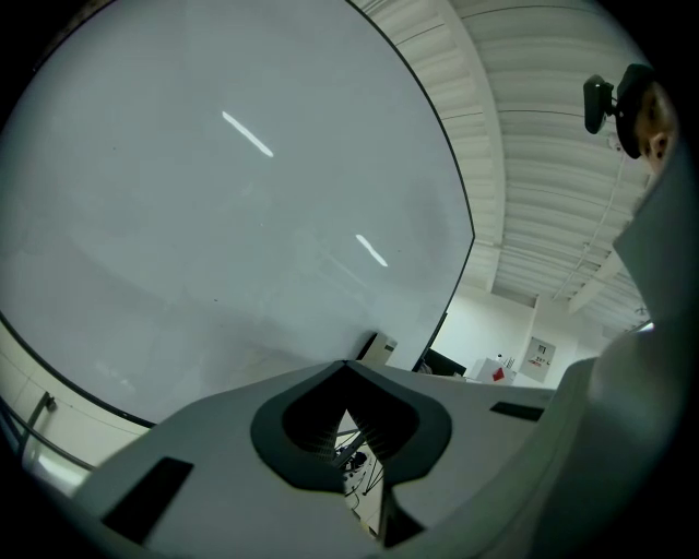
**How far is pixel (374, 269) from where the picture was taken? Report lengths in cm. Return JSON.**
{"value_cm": 29.2}

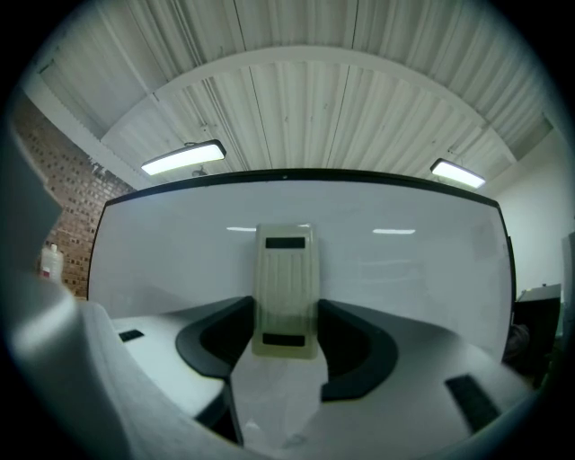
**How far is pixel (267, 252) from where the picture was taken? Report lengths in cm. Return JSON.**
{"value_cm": 10.5}

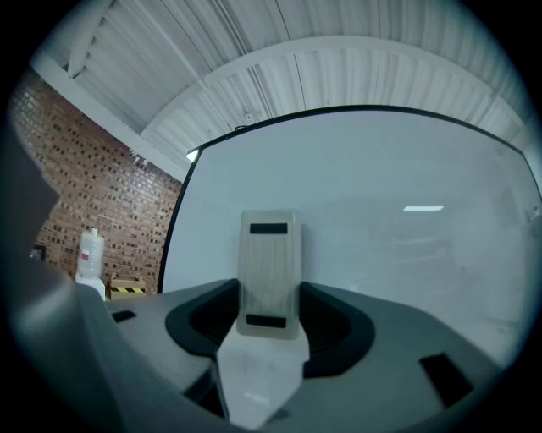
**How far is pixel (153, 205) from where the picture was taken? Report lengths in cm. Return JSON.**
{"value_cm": 152.8}

